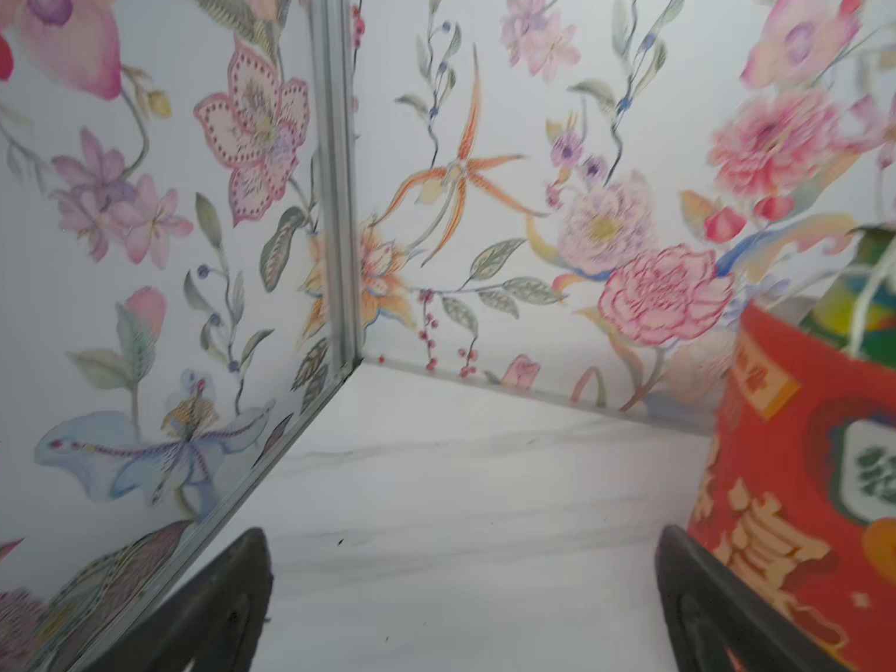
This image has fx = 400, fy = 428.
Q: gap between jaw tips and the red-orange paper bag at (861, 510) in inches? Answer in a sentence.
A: It measures 8.1 inches.
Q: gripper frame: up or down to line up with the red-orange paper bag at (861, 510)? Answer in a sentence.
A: Go down.
